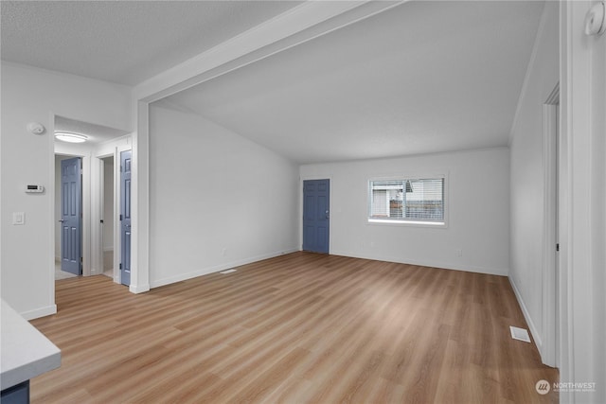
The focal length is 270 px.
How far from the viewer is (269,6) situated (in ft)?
7.42

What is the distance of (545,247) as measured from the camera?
2186 mm

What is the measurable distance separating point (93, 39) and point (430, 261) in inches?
248

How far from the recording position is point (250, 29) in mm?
2582

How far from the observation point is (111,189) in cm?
721

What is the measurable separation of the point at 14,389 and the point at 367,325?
2785 mm

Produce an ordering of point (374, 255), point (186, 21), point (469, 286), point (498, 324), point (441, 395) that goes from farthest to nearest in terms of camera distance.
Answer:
point (374, 255) → point (469, 286) → point (498, 324) → point (186, 21) → point (441, 395)

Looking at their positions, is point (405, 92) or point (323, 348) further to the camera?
point (405, 92)

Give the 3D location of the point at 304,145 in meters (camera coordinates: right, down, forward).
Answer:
(0.03, -1.23, 5.80)

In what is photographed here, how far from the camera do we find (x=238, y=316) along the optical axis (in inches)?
123

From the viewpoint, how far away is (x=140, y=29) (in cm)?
251

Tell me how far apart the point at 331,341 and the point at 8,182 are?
383 cm

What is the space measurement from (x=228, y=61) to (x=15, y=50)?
85.0 inches

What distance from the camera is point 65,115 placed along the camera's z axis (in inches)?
129

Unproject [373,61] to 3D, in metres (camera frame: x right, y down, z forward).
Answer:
(0.76, -1.51, 2.88)

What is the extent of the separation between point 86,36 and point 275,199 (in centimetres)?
459

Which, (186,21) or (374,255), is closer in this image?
(186,21)

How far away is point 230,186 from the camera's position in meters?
5.41

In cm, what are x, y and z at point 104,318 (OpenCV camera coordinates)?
(-225, 132, 303)

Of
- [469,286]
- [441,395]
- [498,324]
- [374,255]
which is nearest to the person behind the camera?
[441,395]

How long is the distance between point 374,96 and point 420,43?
1.05 m

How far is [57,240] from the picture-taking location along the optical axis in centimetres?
626

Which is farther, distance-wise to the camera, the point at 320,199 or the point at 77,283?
the point at 320,199
